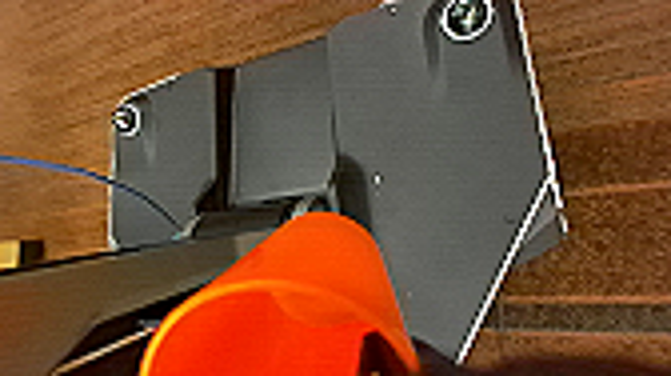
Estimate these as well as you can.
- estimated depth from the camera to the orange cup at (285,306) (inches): 6
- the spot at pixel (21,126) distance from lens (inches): 46
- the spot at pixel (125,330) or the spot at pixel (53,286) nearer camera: spot at pixel (53,286)
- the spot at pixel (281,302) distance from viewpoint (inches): 6
